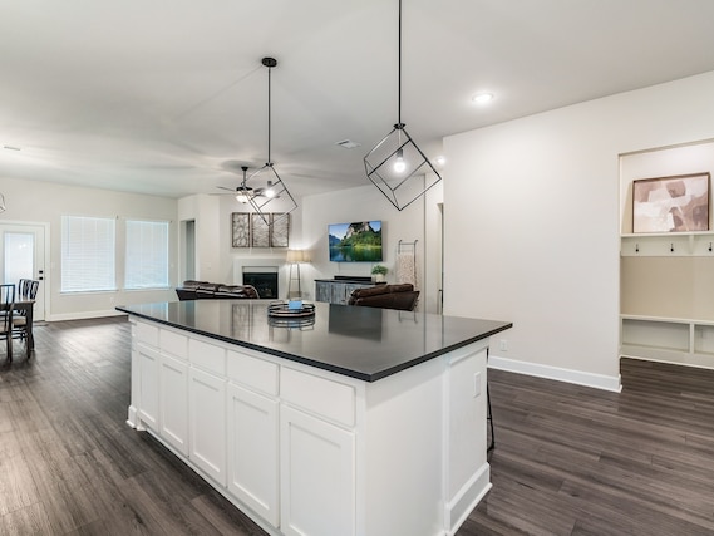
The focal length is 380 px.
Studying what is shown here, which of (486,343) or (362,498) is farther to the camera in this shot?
(486,343)

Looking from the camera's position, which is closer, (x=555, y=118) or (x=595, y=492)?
(x=595, y=492)

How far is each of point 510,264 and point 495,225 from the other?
469 millimetres

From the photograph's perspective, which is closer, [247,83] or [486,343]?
[486,343]

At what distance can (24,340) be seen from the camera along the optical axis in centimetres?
574

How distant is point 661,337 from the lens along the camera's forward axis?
474 cm

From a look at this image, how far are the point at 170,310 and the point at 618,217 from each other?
3.95 m

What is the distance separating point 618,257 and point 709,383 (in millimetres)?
1718

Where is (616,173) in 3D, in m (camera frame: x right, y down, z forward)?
(2.41, -0.87, 3.56)

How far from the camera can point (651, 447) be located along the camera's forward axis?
2.57 m

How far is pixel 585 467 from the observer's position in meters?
2.32

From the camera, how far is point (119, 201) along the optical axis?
8.38 m

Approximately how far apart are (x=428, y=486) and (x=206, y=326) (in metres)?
1.39

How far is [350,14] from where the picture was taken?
240 centimetres

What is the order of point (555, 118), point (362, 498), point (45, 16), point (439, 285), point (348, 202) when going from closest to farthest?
point (362, 498) → point (45, 16) → point (555, 118) → point (439, 285) → point (348, 202)

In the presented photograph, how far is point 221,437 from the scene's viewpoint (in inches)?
78.1

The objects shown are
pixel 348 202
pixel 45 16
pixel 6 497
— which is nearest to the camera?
pixel 6 497

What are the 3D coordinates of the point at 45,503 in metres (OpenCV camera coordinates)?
(-1.62, 1.23, 1.95)

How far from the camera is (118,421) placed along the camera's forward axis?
9.69 feet

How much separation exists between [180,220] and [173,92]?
6.48 m

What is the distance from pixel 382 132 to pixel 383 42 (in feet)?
6.24

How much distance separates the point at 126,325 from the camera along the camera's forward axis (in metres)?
7.09

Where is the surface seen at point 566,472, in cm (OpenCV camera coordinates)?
(124, 121, 226)
